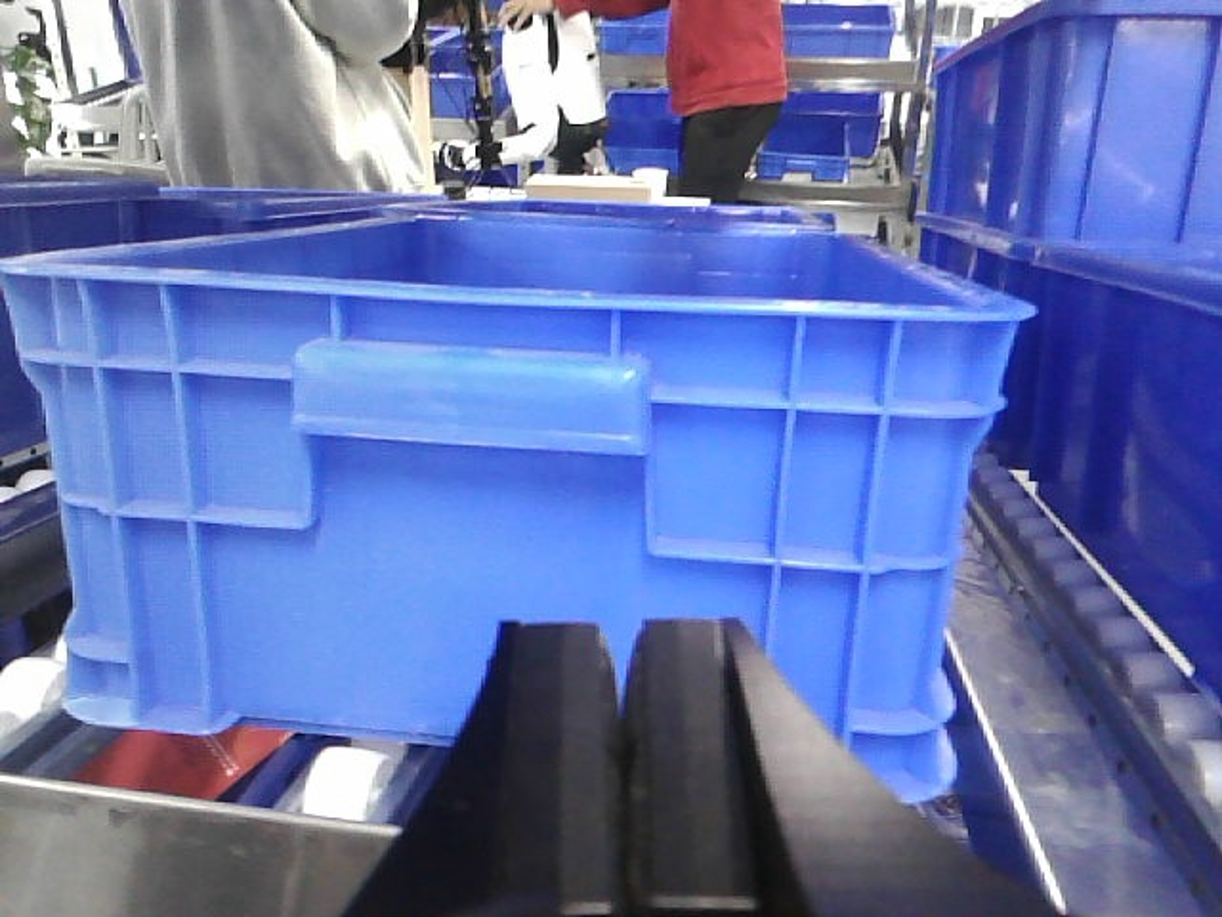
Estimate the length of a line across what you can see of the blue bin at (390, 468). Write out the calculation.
Physical span ≈ 28.4 cm
Edge pixels: (52, 438), (959, 521)
Span in pixels = √((959 − 52)² + (521 − 438)²) = 911 px
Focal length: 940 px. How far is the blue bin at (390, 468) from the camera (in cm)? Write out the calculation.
Distance = focal length × physical span / span in pixels = 940 × 28.4 / 911 = 29.3 cm
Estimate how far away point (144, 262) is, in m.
0.319
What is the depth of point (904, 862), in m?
0.070
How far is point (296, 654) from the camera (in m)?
0.317
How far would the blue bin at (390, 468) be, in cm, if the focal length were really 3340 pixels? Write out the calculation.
Distance = focal length × physical span / span in pixels = 3340 × 28.4 / 911 = 104.1 cm
